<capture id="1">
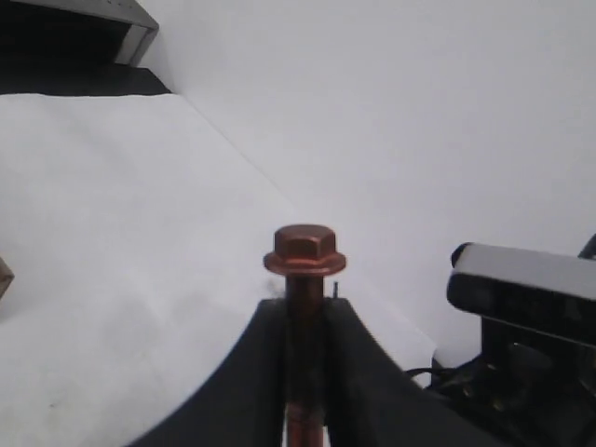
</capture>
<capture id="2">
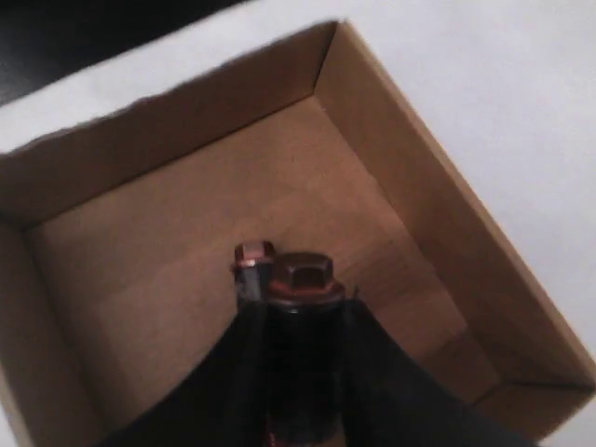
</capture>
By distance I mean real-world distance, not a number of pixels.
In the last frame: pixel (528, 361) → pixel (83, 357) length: 17.0 centimeters
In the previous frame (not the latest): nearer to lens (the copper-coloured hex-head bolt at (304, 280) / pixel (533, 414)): the copper-coloured hex-head bolt at (304, 280)
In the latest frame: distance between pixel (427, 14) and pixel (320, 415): 22.4 centimeters
